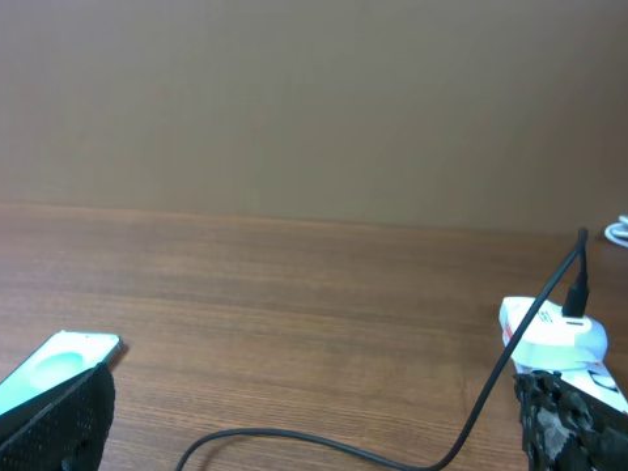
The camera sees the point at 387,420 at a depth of 12.4 inches.
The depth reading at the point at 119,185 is 26.7 inches.
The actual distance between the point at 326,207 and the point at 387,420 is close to 14.9 inches.
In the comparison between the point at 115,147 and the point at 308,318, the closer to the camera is the point at 308,318.
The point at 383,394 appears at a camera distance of 13.3 inches.
